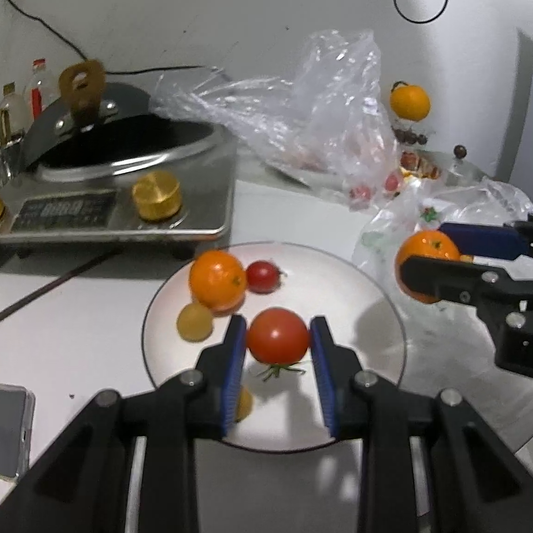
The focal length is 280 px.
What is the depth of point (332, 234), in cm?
33.6
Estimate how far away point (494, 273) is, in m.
0.087
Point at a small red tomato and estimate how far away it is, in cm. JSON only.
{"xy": [263, 275], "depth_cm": 22.5}
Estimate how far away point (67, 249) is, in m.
0.265
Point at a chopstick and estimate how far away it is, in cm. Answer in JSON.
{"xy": [46, 288], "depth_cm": 21.7}
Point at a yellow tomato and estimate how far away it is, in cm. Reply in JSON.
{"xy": [195, 322], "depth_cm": 17.9}
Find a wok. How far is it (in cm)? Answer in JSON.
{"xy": [131, 140], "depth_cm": 29.8}
